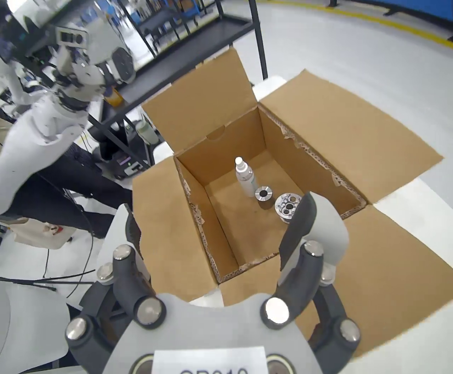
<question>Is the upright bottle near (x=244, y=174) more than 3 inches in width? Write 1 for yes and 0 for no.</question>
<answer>0</answer>
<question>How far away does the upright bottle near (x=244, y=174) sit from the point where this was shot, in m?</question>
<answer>0.365</answer>
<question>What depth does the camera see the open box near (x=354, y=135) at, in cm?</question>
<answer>25.6</answer>
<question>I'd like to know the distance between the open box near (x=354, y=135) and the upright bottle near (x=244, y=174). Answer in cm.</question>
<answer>20.4</answer>
